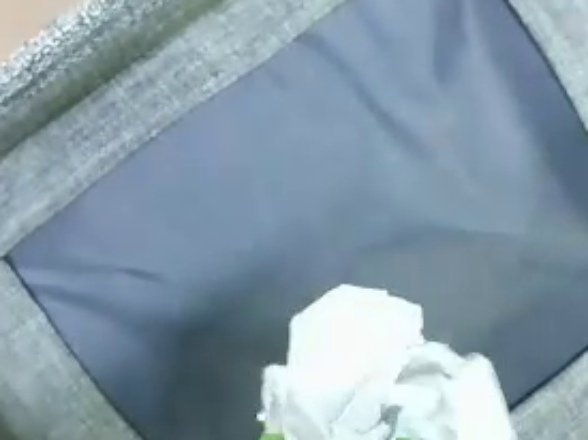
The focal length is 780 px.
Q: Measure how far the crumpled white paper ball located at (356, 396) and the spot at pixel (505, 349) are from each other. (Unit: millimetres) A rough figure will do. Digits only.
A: 163
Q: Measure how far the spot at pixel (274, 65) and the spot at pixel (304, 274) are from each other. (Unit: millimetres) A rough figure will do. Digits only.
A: 74
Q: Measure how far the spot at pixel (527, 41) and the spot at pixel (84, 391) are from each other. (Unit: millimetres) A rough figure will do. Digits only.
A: 207
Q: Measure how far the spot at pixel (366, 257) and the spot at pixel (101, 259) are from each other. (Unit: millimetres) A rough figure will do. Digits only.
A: 92
